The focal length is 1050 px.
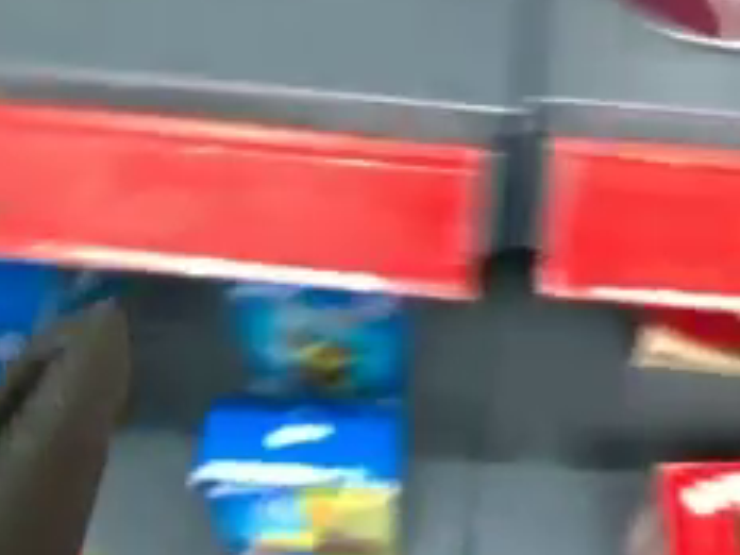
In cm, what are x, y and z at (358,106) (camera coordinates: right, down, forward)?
(-0.2, -3.8, 24.4)

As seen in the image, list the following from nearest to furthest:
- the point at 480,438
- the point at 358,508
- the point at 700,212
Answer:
the point at 700,212, the point at 358,508, the point at 480,438

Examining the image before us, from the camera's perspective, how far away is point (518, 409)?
0.572 meters

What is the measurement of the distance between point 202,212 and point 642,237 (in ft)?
0.334

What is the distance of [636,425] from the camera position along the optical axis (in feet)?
1.848

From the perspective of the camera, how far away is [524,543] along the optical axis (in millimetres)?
531

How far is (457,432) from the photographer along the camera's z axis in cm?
56.7

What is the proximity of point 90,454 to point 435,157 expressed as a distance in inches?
5.64

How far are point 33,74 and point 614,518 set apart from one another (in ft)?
1.274

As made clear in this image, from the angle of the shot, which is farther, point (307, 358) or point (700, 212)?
point (307, 358)

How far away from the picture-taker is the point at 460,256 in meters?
0.247

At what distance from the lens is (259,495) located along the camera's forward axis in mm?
446

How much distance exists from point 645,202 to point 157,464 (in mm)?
376

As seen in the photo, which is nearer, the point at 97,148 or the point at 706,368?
the point at 97,148

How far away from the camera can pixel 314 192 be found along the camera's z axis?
9.70 inches

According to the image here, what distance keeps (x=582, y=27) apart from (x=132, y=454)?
0.379m

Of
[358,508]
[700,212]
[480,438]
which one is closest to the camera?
[700,212]

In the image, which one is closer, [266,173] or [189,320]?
[266,173]

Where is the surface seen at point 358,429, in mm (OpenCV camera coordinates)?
(-4, 63, 436)

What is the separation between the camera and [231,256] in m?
0.254

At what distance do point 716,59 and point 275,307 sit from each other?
31.3 cm

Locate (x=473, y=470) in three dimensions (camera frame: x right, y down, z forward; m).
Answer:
(0.056, 0.104, 0.555)

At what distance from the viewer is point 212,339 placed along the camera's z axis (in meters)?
0.582
